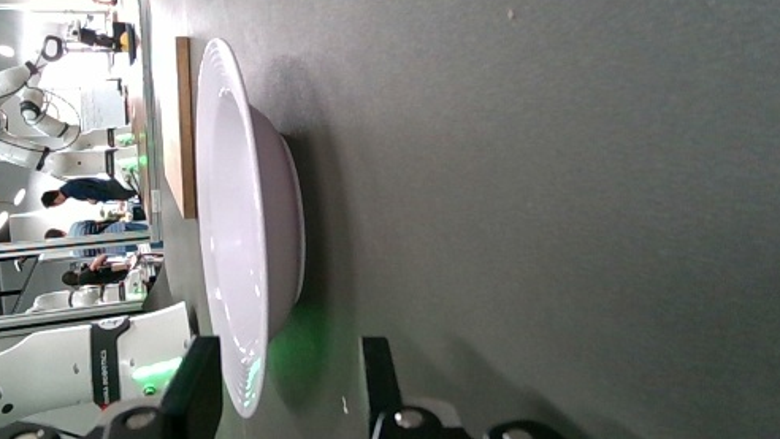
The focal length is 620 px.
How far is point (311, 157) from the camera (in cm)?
30.2
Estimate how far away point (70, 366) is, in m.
0.833
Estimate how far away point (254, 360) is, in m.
0.309
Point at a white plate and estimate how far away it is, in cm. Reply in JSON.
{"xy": [243, 251], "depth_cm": 41.4}
